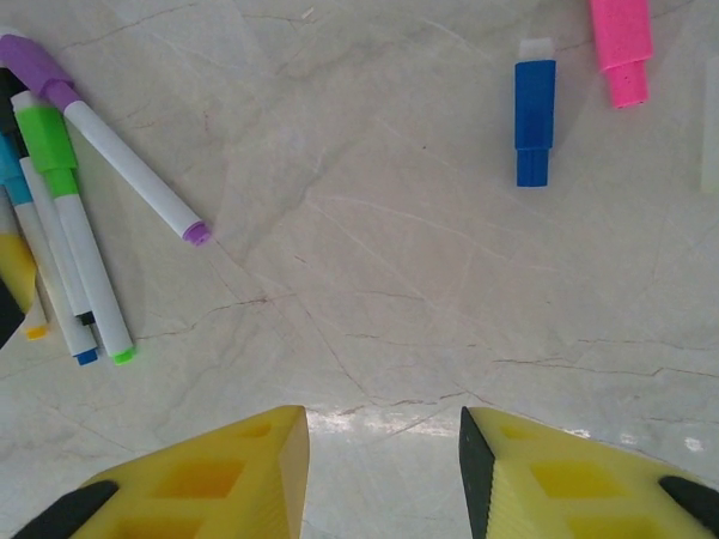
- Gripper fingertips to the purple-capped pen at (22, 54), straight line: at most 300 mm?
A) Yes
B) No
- A
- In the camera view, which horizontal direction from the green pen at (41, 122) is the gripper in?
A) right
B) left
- A
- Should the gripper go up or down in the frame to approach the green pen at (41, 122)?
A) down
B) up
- B
